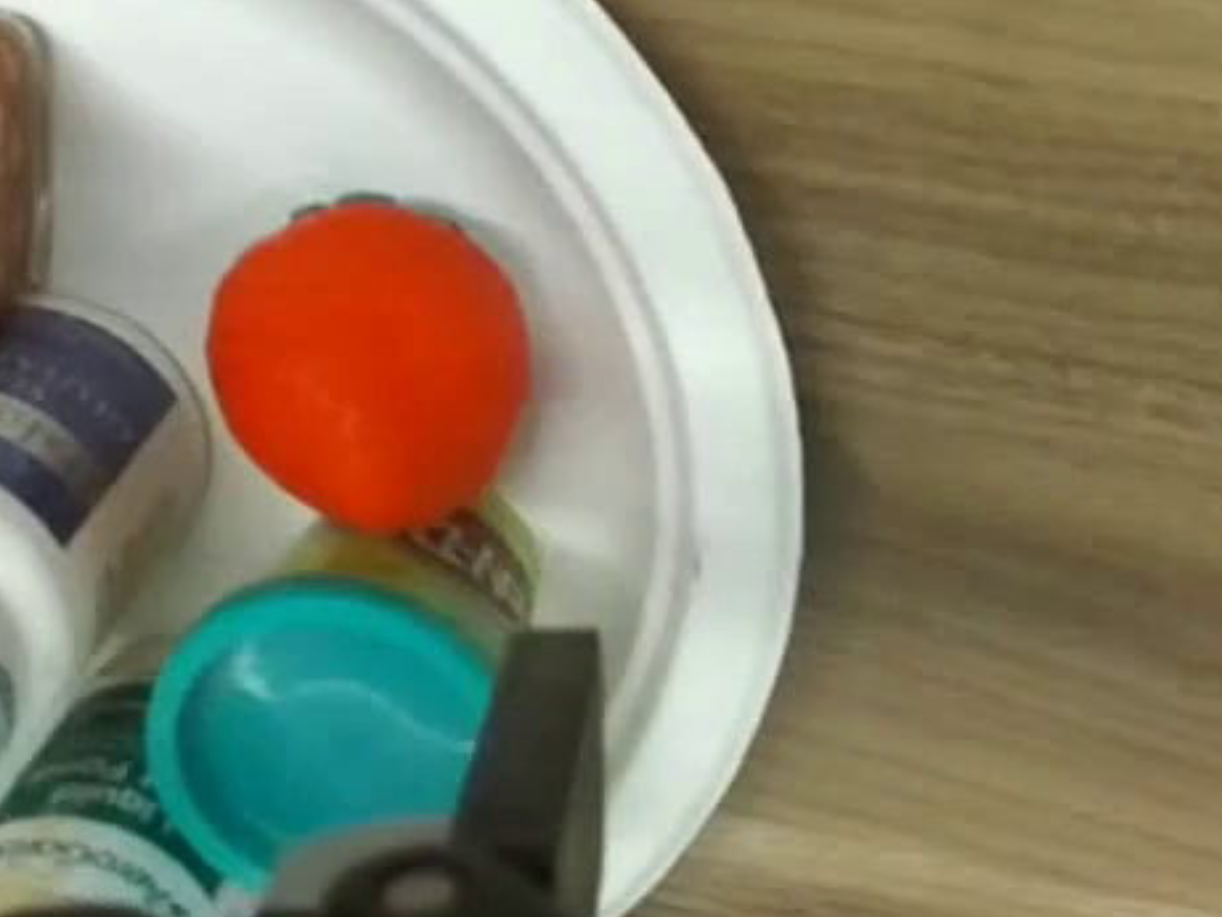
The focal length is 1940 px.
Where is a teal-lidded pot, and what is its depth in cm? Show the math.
Location: (322, 695)
Endpoints: (149, 762), (530, 608)
Apparent span = √((530 - 149)² + (762 - 608)²) = 411 px
Actual span ≈ 5.5 cm
Distance from the camera = focal length · actual span / apparent span = 1940 · 5.5 / 411 = 26.0 cm
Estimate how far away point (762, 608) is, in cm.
28.8
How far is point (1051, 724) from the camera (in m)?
0.319
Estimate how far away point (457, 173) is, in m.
0.281
